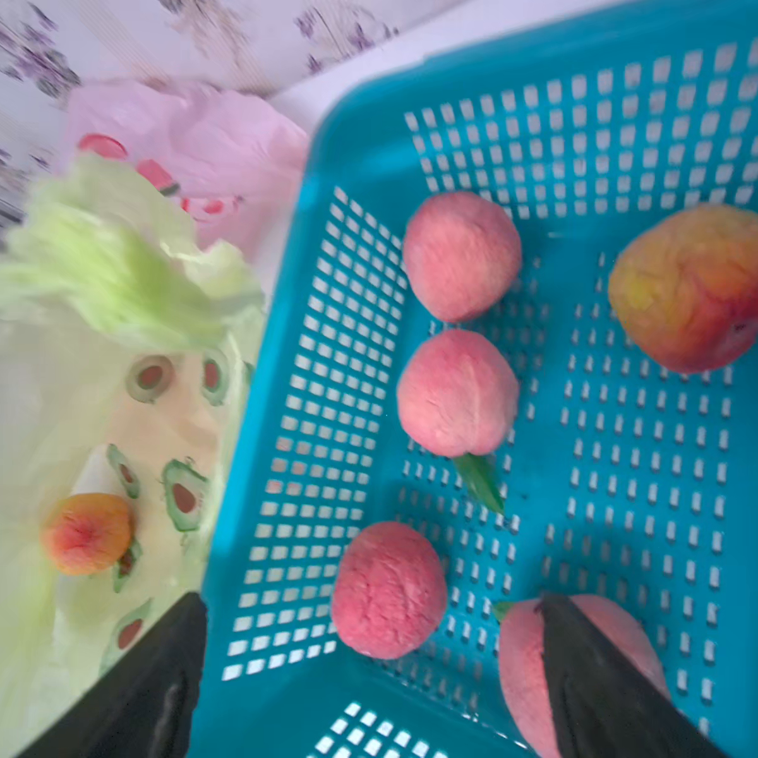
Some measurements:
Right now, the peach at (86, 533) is 36.4 centimetres from the gripper tips.
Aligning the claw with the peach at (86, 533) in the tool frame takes 24.0 centimetres left and 18.4 centimetres down.
